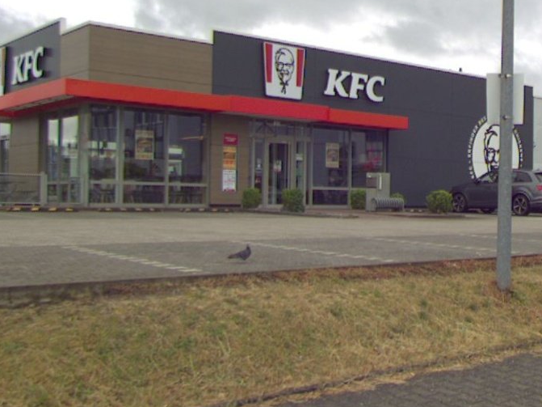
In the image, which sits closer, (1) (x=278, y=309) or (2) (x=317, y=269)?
(1) (x=278, y=309)

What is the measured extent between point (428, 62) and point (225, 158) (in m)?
10.3

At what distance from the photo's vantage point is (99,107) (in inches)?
1025

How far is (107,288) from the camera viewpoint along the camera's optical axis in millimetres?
6178

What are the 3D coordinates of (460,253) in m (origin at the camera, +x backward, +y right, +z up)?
(-9.89, 2.38, -0.61)

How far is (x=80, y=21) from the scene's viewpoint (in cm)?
2462

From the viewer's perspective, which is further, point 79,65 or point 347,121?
point 347,121

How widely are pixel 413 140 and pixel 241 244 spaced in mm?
21806

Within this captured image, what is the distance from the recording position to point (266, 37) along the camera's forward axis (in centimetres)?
2751

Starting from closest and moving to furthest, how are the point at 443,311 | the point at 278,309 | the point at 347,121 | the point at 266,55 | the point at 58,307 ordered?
the point at 58,307 → the point at 278,309 → the point at 443,311 → the point at 266,55 → the point at 347,121

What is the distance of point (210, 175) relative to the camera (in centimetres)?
2653

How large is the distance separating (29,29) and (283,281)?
23.6 metres

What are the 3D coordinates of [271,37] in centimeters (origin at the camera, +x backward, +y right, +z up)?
(-2769, 6, 546)

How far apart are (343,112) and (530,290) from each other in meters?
20.7

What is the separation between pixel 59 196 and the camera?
86.6ft

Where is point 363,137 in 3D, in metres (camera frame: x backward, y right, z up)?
(-34.68, 4.04, 2.76)

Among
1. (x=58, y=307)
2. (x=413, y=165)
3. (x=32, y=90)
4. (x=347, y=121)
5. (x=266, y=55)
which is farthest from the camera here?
(x=413, y=165)

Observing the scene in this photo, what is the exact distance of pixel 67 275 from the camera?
22.1ft

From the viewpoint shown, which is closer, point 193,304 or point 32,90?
point 193,304

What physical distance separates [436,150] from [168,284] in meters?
27.2

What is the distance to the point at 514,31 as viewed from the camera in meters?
7.79

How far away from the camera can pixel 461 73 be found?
109 ft

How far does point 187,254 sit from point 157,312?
10.8 feet
